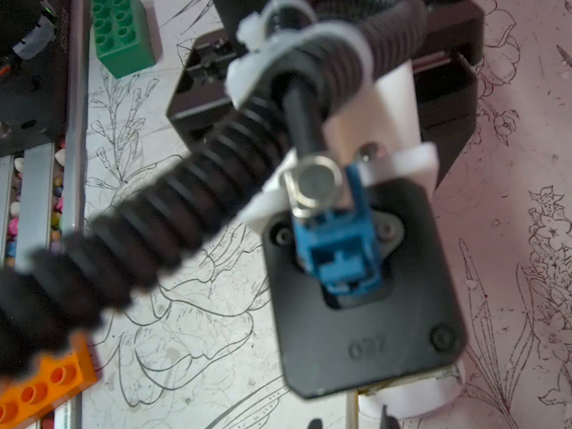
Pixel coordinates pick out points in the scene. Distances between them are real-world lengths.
The distance of the spot at (153, 387) from the spot at (239, 365) is about 5 cm.
The spot at (51, 216) is more remote from the camera than the spot at (153, 387) by 7 cm.
The depth of the spot at (239, 365) is 19 cm.
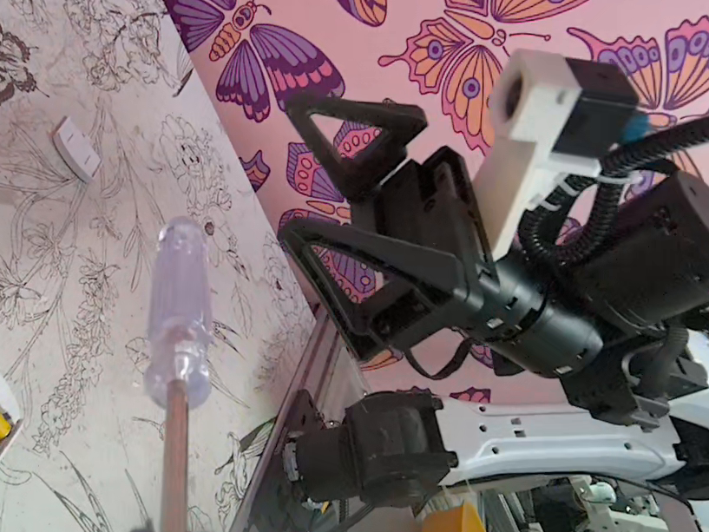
The distance of the spot at (539, 1) from the spot at (542, 158) is about 51 cm.
The depth of the spot at (542, 158) is 30 cm.
